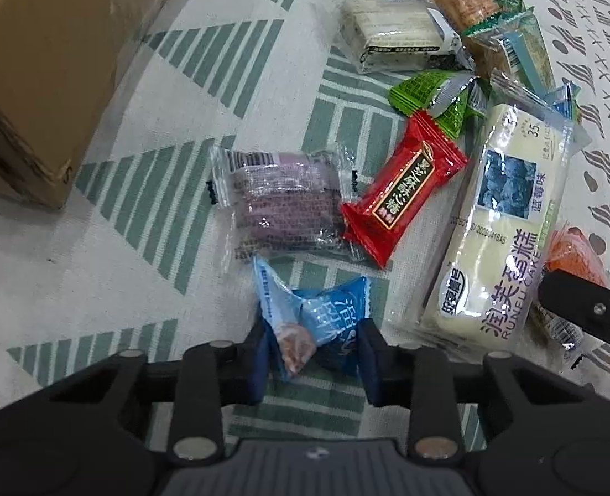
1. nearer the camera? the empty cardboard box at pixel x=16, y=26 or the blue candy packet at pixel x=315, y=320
empty cardboard box
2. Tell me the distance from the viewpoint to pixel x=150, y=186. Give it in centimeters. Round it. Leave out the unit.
16
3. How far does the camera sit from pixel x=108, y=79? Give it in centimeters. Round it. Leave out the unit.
14
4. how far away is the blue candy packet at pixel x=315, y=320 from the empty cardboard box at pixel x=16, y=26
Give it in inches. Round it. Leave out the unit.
5
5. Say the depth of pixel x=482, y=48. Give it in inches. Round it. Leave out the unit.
7
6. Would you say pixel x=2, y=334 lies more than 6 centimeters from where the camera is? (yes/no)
yes
